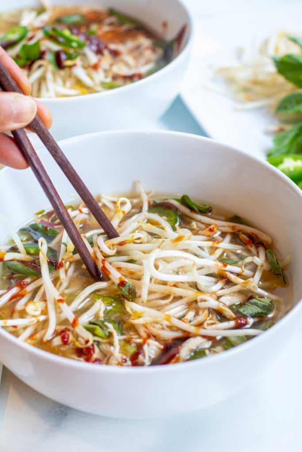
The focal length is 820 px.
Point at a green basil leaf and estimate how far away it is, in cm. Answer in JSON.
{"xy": [32, 265], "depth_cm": 48.5}
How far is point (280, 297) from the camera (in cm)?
47.0
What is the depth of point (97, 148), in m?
0.528
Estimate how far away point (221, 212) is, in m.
0.534
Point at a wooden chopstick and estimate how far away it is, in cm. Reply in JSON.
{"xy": [55, 200], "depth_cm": 45.7}
